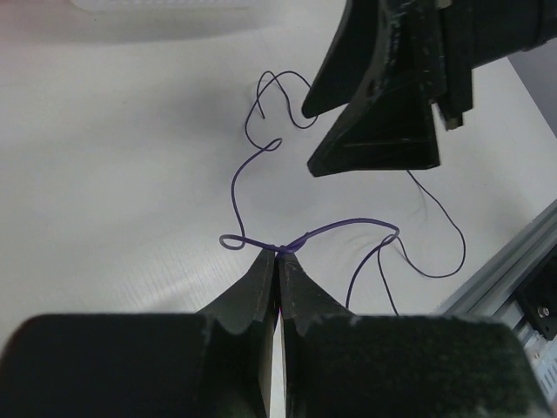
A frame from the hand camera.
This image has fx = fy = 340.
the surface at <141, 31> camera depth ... 31 centimetres.
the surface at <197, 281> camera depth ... 27 centimetres.
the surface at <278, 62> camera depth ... 38 centimetres.
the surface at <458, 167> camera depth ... 46 centimetres.
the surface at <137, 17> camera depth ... 32 centimetres.
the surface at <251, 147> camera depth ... 33 centimetres.
